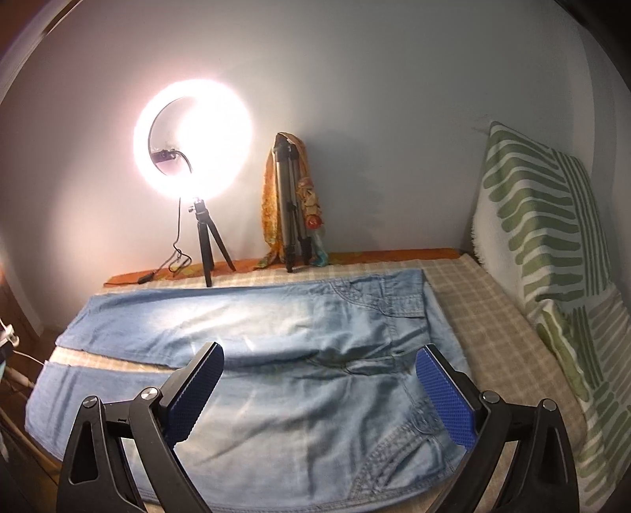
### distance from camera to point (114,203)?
18.3 inches

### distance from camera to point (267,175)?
19.3 inches

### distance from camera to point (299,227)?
21.5 inches

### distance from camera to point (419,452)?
8.4 inches

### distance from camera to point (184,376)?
3.0 inches

